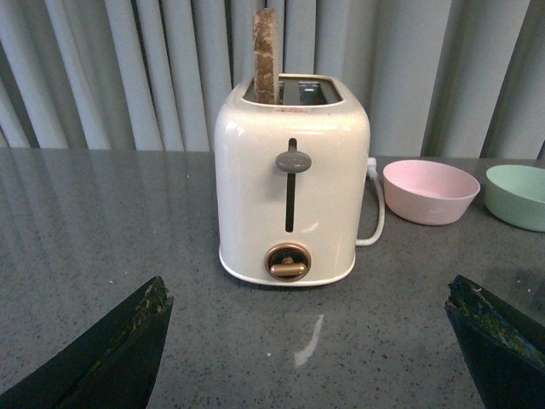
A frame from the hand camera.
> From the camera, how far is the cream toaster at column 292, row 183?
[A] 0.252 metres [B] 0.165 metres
A
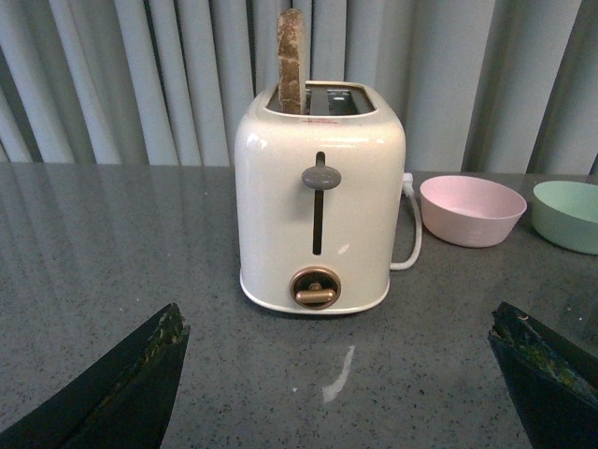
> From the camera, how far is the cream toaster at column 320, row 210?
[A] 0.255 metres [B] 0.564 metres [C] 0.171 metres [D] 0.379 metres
A
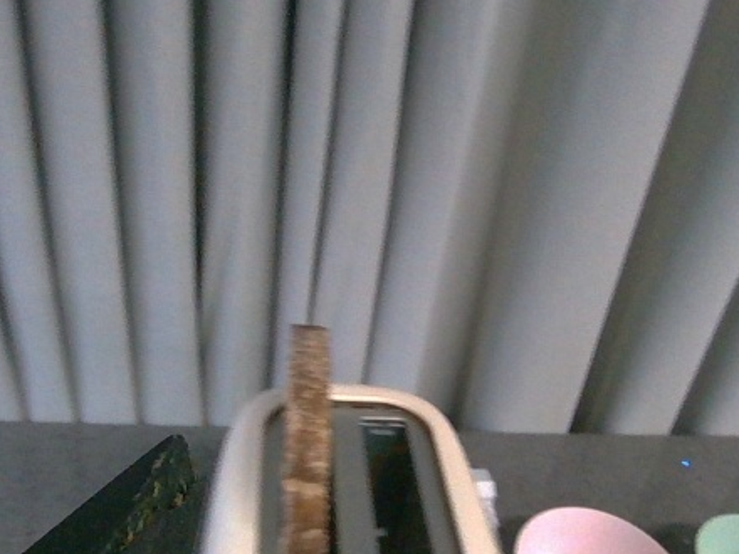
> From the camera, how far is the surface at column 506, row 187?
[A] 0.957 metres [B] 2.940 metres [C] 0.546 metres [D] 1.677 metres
C
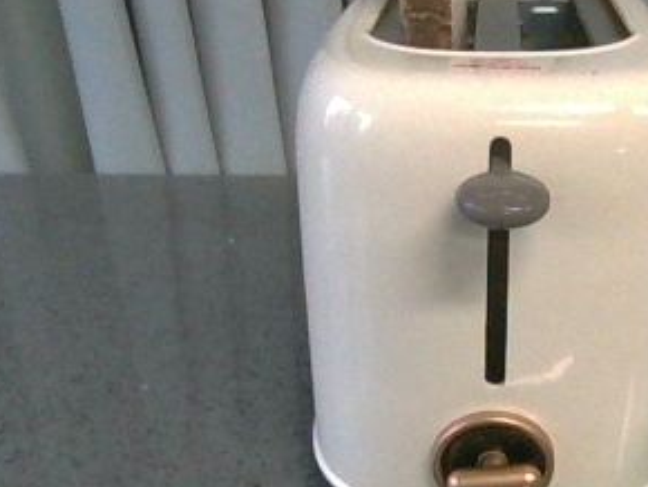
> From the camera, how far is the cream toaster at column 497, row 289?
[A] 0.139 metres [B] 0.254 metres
B
